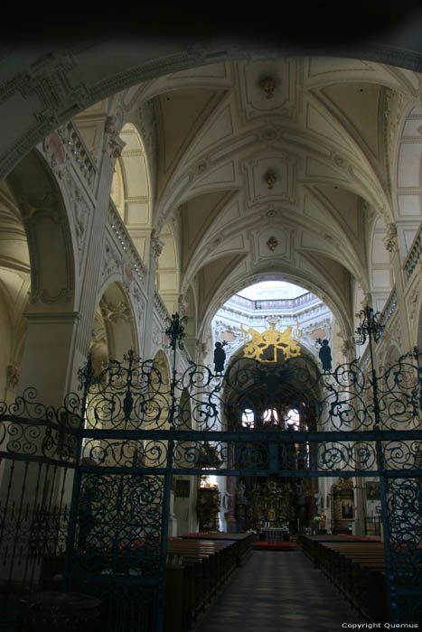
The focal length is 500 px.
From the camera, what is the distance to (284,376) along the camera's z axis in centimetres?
503

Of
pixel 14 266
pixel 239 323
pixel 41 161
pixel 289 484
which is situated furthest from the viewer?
pixel 289 484

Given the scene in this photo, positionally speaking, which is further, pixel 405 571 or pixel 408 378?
pixel 408 378

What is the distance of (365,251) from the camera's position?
16.2 m

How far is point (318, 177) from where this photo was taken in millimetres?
14750

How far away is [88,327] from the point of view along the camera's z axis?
813 cm

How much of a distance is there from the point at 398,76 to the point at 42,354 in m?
8.17

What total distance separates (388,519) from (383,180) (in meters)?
10.1

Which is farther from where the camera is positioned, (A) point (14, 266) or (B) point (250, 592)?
(A) point (14, 266)

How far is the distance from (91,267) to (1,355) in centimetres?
675

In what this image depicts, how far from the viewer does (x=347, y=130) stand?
12.4 m

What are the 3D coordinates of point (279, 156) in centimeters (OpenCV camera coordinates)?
(201, -468, 1477)

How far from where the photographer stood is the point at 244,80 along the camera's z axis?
1205cm

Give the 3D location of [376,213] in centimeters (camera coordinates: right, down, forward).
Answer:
(491, -305, 1495)

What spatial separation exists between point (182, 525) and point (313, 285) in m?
10.4

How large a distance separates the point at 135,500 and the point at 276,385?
5.63ft

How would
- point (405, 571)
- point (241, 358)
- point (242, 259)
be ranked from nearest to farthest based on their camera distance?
point (405, 571) → point (241, 358) → point (242, 259)

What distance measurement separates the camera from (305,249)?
18.7 metres

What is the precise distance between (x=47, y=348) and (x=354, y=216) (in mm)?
11601

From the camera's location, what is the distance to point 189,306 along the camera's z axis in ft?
66.3

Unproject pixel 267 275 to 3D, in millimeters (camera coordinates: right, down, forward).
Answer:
(2351, -1660, 20781)

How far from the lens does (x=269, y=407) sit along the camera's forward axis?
195 inches

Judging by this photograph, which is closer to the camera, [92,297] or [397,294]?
[92,297]
